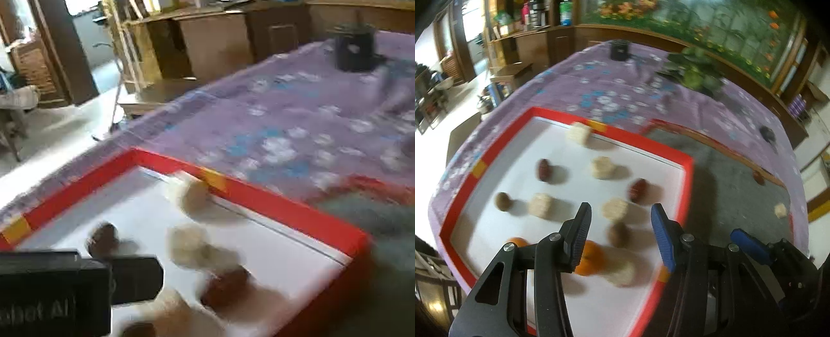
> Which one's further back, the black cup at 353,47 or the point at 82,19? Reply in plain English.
When the black cup at 353,47 and the point at 82,19 are compared by camera distance, the farther is the point at 82,19.
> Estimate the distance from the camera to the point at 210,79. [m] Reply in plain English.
Seen from the camera, the point at 210,79 lies at a depth of 1.73 m.
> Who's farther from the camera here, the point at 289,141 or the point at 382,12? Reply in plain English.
Looking at the point at 289,141 and the point at 382,12, the one further back is the point at 382,12.
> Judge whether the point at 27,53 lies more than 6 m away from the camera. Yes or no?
no
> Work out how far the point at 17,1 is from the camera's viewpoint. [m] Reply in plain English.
The point at 17,1 has a depth from the camera of 3.88 m.
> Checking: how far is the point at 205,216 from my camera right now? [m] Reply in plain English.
The camera sees the point at 205,216 at a depth of 0.28 m.
